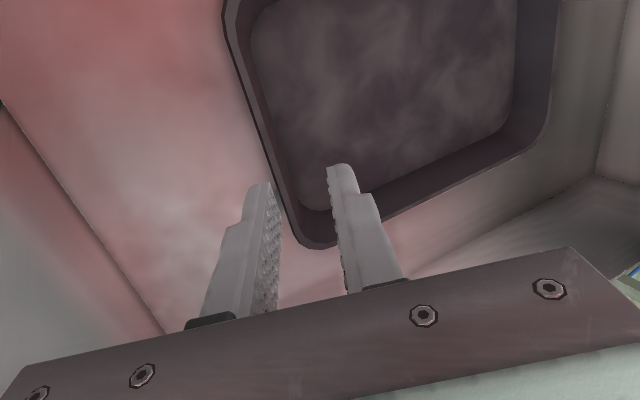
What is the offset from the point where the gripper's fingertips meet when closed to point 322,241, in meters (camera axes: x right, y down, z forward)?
(0.009, 0.034, 0.102)

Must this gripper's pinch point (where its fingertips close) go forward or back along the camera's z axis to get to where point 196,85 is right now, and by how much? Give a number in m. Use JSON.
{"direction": "forward", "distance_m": 0.053}

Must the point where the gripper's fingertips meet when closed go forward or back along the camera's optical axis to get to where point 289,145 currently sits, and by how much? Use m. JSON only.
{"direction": "forward", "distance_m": 0.088}

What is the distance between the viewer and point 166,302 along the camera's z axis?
0.253m

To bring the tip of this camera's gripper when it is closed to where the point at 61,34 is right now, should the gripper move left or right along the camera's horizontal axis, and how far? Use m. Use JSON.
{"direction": "left", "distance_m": 0.122}

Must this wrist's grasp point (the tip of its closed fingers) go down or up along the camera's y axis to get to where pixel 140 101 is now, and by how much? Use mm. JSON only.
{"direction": "up", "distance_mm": 53}

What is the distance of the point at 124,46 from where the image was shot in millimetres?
184

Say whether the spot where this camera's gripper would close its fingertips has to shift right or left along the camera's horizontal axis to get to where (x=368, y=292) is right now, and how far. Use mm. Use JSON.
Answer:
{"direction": "right", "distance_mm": 16}

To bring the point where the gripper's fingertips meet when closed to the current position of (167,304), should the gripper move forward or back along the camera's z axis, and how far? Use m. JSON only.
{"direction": "forward", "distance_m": 0.102}

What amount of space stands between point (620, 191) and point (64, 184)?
520 mm

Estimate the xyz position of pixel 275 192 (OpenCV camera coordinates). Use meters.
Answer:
(-0.033, -0.006, 0.255)

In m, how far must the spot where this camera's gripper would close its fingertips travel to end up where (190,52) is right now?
0.115

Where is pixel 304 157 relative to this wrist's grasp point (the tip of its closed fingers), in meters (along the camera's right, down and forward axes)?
(-0.004, -0.028, 0.096)

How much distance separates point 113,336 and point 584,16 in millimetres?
445

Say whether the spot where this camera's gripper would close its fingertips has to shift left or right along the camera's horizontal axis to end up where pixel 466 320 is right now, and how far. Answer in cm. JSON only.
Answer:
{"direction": "right", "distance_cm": 3.1}

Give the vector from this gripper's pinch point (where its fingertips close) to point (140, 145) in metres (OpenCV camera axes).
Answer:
(-0.100, -0.030, 0.053)

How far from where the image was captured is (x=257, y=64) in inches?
8.31

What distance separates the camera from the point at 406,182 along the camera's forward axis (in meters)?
0.289

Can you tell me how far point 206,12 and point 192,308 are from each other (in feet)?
0.670

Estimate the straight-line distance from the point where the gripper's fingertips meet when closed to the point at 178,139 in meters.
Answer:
0.106
